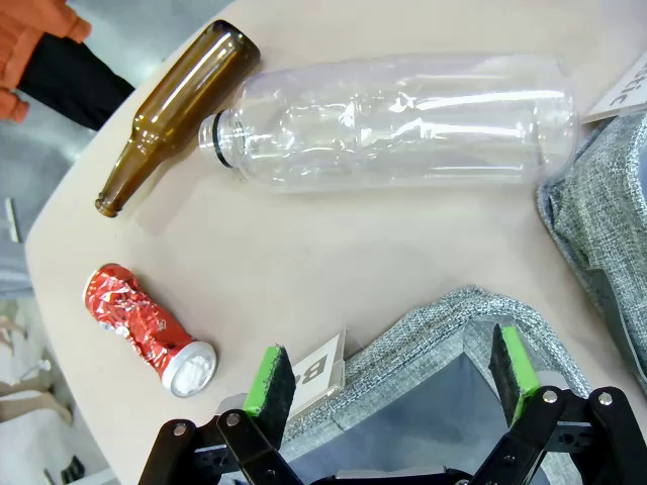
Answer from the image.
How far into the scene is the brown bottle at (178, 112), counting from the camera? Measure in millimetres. 262 millimetres
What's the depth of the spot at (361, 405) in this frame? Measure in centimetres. 22.8 centimetres
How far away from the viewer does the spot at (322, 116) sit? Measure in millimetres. 197 millimetres
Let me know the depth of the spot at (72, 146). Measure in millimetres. 1644 millimetres
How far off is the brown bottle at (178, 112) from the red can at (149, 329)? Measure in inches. 6.7 inches
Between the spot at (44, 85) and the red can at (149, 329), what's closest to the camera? The red can at (149, 329)
